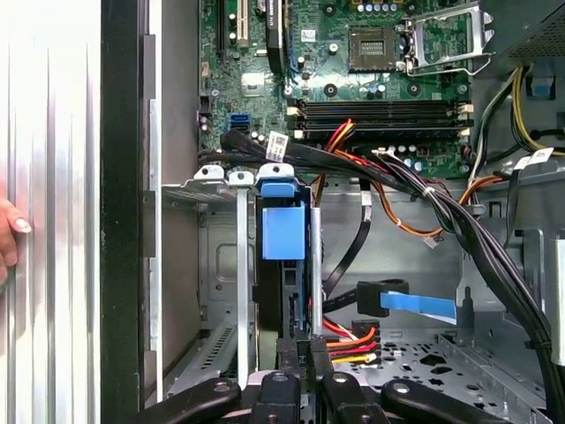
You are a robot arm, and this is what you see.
Need depth of the point at (84, 382) from the camera. (in mm) Just the number.
Answer: 337
The disk at (282, 231) from the point at (33, 283), distance (mm)? Just the number.
Answer: 301
For the point at (520, 147) and the disk at (282, 231), whose distance to the camera is larger?
Answer: point at (520, 147)
Need the farther of the point at (33, 283) and the point at (336, 271) from the camera.
Answer: point at (33, 283)
what is the distance from camera to the point at (347, 193) minus the distance to the point at (181, 162)
(in mm) Just the number.
Answer: 58
